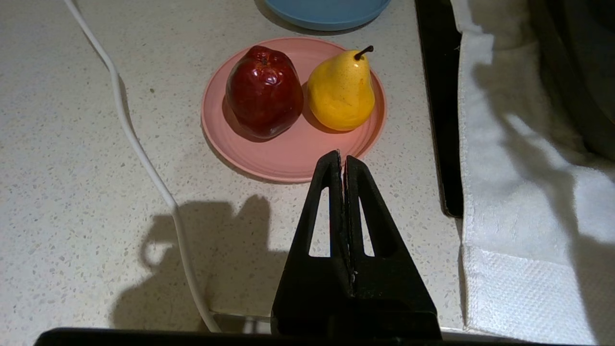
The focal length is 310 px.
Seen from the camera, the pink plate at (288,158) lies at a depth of 32 cm.
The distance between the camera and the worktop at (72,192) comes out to 30 cm.
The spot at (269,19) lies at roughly 43 cm from the camera.
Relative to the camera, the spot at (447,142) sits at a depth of 35 cm.
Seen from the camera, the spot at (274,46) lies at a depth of 38 cm.
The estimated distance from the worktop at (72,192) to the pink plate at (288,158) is 21 cm.
